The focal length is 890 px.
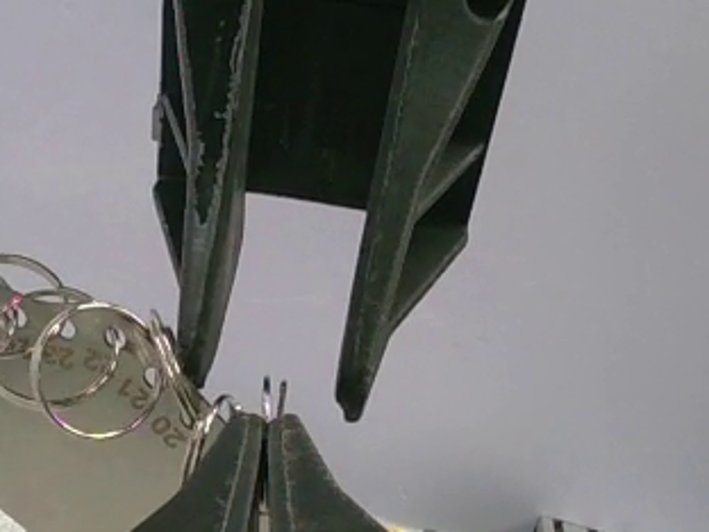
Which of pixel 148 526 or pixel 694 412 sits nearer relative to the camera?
pixel 148 526

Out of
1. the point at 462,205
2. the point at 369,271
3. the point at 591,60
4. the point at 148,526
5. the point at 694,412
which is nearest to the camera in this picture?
the point at 148,526

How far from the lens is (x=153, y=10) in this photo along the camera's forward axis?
0.703m

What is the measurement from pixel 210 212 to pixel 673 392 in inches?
25.65

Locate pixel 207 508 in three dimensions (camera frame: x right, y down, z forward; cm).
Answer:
(-1.7, 2.8, 9.9)

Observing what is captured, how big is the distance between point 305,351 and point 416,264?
0.564 meters

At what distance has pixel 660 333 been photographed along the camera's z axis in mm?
724

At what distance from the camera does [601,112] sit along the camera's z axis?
2.254ft

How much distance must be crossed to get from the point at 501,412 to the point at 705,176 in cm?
24.5

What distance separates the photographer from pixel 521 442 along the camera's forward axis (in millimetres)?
758

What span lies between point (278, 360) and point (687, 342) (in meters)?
0.334

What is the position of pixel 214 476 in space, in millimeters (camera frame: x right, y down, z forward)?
(-18, 27, 111)

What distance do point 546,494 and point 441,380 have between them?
137mm

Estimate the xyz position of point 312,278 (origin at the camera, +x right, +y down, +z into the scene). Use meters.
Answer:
(-0.036, 0.011, 0.743)

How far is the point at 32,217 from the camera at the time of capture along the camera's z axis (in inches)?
29.73

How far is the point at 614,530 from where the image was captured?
0.768 m

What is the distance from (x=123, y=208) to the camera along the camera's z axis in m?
0.744

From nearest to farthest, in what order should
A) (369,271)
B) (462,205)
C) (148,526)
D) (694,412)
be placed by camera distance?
(148,526) → (369,271) → (462,205) → (694,412)

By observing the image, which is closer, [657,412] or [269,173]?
[269,173]

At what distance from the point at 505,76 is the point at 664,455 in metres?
0.628

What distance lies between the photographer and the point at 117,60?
2.348ft

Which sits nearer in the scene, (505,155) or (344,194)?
(344,194)

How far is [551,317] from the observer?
72.9 centimetres
